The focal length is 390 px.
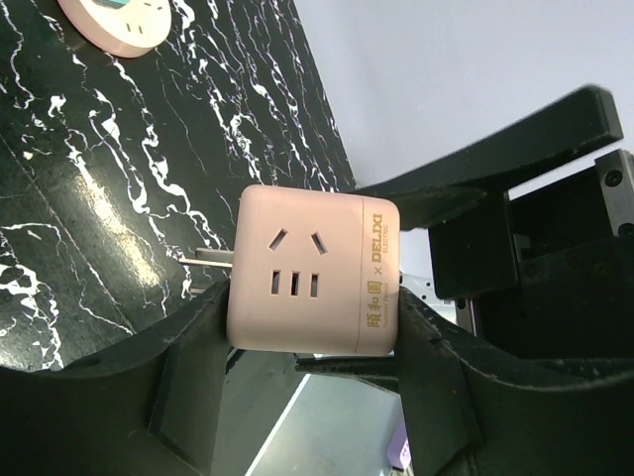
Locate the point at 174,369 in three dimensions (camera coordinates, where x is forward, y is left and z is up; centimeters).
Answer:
(7.5, 2.8, -2.5)

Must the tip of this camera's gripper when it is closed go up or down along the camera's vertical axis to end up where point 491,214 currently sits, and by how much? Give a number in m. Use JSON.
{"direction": "up", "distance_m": 0.031}

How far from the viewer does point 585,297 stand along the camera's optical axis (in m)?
0.135

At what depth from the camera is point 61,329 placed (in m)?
0.323

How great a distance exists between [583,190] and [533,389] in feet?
0.447

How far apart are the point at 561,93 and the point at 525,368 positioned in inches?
26.45

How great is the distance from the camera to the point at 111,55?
1.231 ft

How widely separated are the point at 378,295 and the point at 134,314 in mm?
322

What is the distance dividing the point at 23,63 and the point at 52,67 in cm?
2.1

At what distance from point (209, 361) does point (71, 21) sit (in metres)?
0.388

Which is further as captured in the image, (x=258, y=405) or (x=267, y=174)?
(x=267, y=174)

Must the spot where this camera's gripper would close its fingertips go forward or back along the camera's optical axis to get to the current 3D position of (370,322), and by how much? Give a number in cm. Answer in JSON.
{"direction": "back", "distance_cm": 2.2}

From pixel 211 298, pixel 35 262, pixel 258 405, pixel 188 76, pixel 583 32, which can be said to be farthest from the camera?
pixel 583 32

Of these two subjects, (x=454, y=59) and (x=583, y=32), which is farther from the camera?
(x=454, y=59)

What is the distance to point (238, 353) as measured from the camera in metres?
0.486

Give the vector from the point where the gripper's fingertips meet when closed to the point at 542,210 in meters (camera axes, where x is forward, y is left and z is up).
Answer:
(0.016, -0.099, 0.033)

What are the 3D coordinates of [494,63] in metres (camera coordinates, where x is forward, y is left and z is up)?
(0.613, -0.282, 0.284)

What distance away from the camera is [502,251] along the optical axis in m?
0.166

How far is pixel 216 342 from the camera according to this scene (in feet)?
0.343

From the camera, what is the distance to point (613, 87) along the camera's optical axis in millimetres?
558

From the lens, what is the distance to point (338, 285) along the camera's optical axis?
0.129 metres

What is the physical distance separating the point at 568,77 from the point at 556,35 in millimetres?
65

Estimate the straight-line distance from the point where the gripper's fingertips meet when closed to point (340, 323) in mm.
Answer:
27

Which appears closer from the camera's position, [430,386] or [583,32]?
[430,386]

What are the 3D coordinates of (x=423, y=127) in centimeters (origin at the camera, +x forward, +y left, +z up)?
(71.5, -19.5, 21.2)

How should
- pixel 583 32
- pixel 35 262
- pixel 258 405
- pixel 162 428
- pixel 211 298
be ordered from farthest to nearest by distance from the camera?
pixel 583 32 > pixel 258 405 > pixel 35 262 > pixel 211 298 > pixel 162 428

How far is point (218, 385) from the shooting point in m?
0.107
